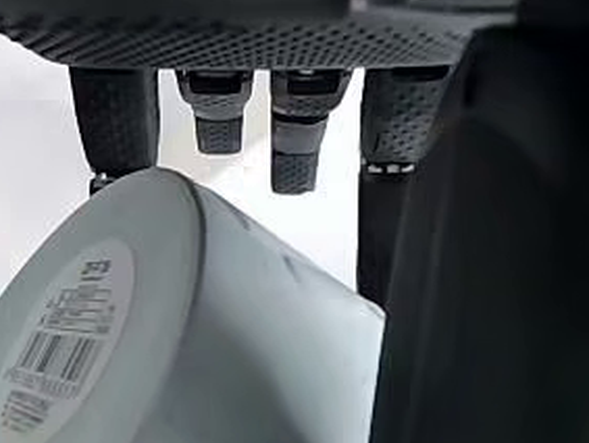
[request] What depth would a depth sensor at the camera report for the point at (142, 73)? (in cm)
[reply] 12.8 centimeters.
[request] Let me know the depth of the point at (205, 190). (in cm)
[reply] 8.8 centimeters.
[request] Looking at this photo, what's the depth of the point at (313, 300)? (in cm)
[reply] 8.9 centimeters.
